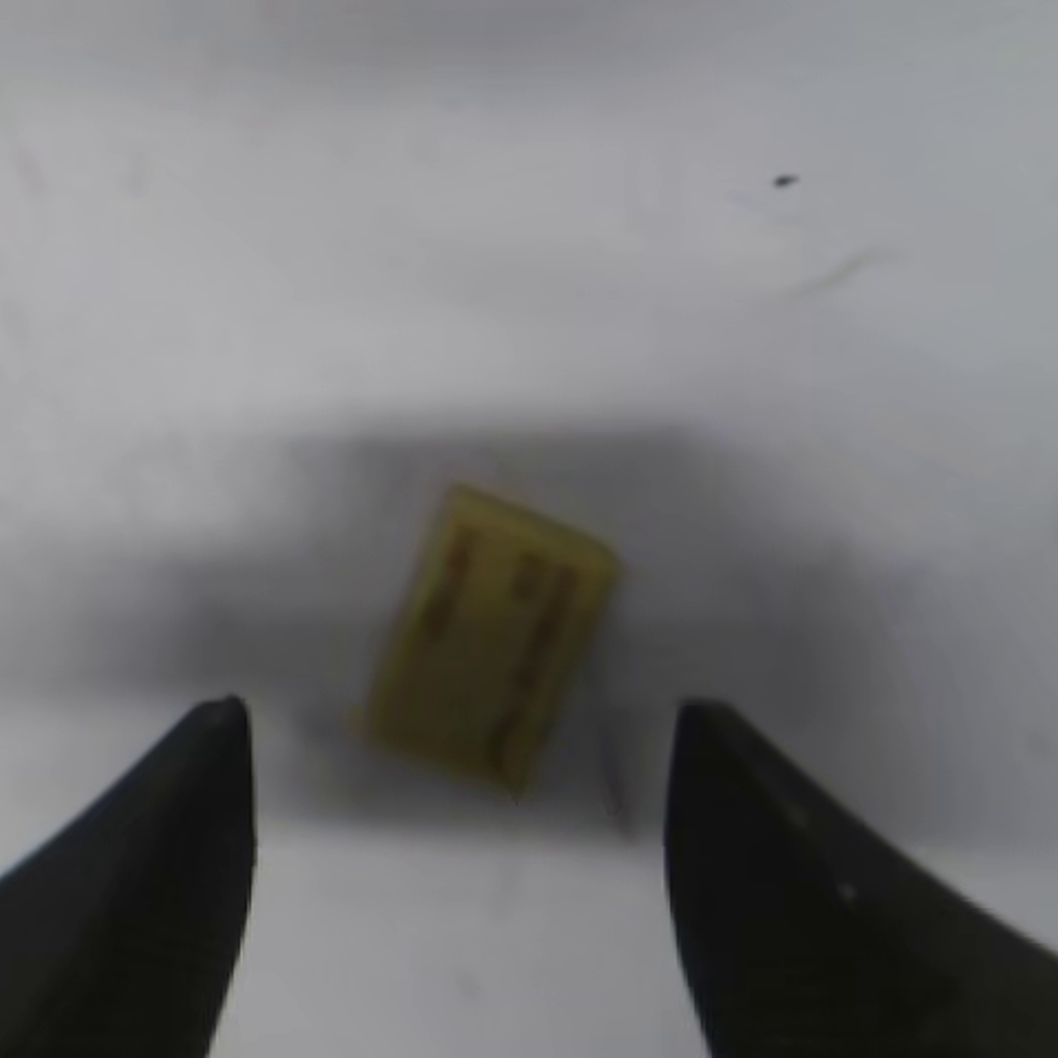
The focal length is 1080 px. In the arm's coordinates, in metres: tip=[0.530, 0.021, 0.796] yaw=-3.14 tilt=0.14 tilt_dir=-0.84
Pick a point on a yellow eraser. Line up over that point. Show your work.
Yellow eraser: pixel (494, 638)
Spot straight below the gripper: (469, 724)
Offset right in the picture ≈ 0.003 m
Offset up in the picture ≈ 0.012 m
Picture right, in the arm's axes = (cos(yaw), sin(yaw)) = (cos(-3.14), sin(-3.14)) = (-1.000, -0.002)
Picture up, in the arm's axes = (-sin(yaw), cos(yaw)) = (0.002, -1.000)
Move = offset right × picture right + offset up × picture up = 0.003 × (-1.000, -0.002) + 0.012 × (0.002, -1.000) = (-0.003, -0.012) m
New position = tip + move = (0.530, 0.021) + (-0.003, -0.012) = (0.527, 0.009) m
Length of the move = √((-0.003)² + (-0.012)²) = 0.012 m
Lined up already (within 0.02 m)? 0.012 < 0.02, so yes
